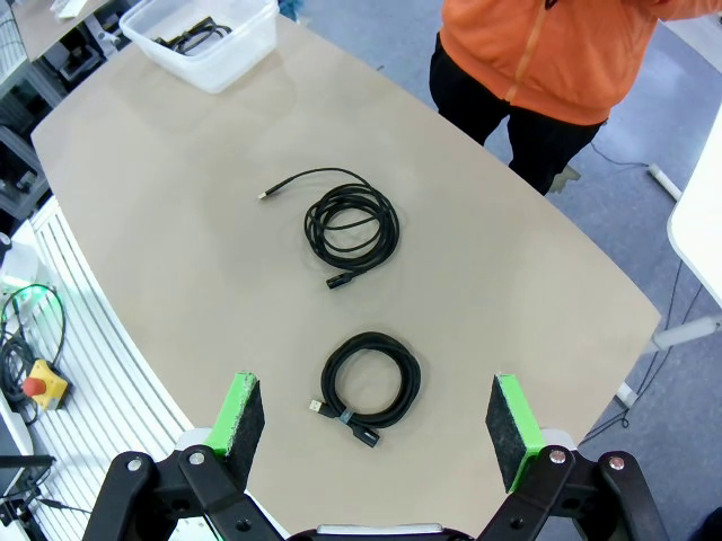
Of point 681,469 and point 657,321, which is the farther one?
point 681,469

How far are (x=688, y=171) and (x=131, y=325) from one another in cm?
234.5

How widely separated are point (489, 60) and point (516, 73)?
0.182ft

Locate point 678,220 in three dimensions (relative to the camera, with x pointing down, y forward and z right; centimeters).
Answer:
(-10.8, 57.4, 56.3)

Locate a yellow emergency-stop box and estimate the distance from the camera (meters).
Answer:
(45, 384), 0.612 meters

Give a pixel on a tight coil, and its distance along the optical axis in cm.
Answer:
(372, 378), 51.6 cm

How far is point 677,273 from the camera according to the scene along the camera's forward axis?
142.7 cm

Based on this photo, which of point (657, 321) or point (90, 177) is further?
point (90, 177)

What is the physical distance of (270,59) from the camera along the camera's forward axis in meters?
0.692

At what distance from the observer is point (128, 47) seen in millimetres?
747

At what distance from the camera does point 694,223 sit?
571mm

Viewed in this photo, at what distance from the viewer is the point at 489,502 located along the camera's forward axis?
461mm

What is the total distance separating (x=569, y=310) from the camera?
0.530 m

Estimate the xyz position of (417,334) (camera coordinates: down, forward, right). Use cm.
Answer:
(7.0, 53.1, 7.1)

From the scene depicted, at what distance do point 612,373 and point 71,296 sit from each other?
3.329 ft

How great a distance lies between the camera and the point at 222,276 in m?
0.566

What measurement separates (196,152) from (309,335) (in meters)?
0.372

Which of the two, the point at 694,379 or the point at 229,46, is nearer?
the point at 229,46

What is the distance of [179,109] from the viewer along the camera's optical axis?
0.667m
